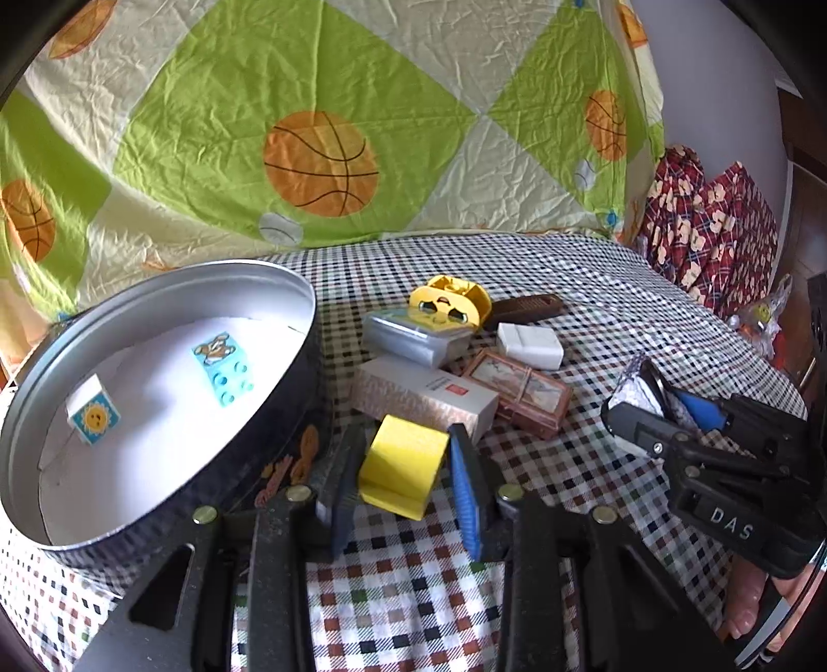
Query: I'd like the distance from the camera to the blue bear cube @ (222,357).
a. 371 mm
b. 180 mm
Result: b
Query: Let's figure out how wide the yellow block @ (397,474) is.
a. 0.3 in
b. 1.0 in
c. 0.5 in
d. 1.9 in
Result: b
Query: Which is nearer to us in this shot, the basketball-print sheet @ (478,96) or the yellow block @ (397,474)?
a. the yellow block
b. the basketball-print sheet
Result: a
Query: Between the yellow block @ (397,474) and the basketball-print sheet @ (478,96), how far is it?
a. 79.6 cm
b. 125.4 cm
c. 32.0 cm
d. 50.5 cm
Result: d
